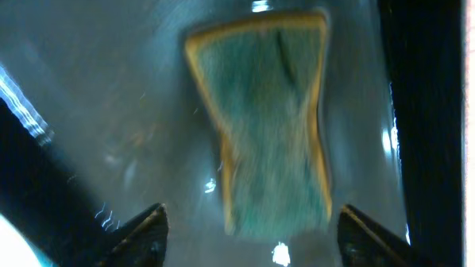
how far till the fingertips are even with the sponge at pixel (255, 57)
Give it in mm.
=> ~25mm
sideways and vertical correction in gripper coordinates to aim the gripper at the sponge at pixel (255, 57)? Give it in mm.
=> 1mm to the right, then 53mm up
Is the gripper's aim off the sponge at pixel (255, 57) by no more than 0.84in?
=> Nope
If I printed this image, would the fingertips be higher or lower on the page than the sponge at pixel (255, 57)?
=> Lower
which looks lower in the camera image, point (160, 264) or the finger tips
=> Point (160, 264)
